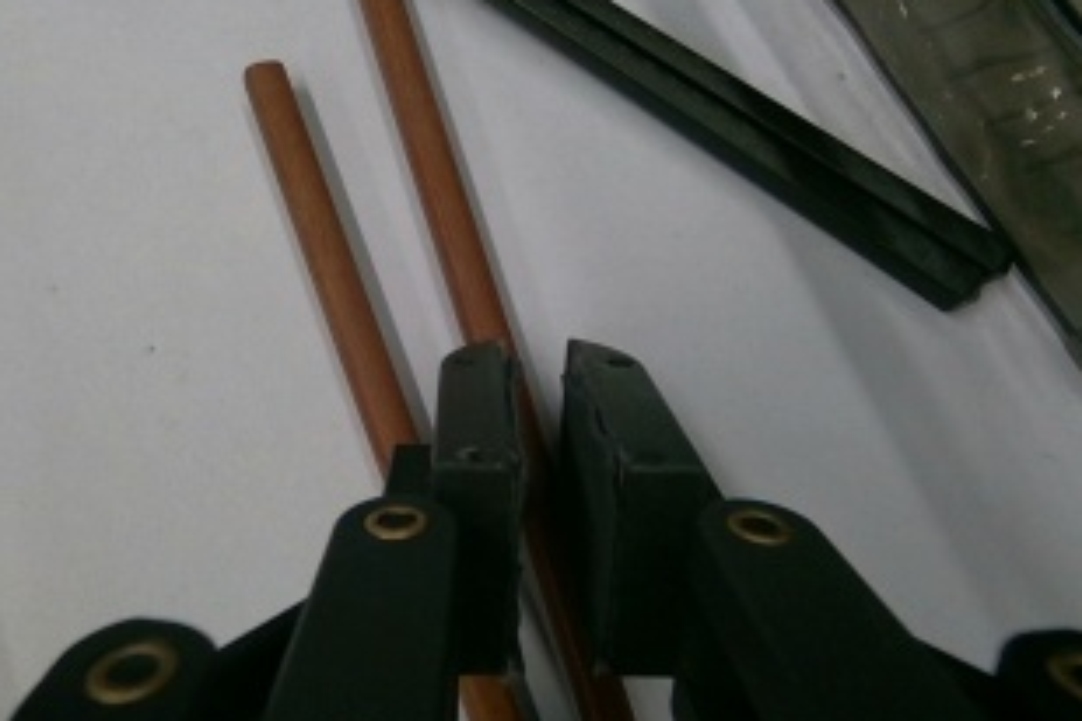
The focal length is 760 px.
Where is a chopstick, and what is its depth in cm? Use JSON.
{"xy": [859, 201], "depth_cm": 11.8}
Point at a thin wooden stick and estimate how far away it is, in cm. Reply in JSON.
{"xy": [600, 694], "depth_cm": 9.6}
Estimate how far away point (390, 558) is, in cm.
6.1
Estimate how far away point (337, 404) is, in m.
0.12
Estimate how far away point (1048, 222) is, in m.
0.11
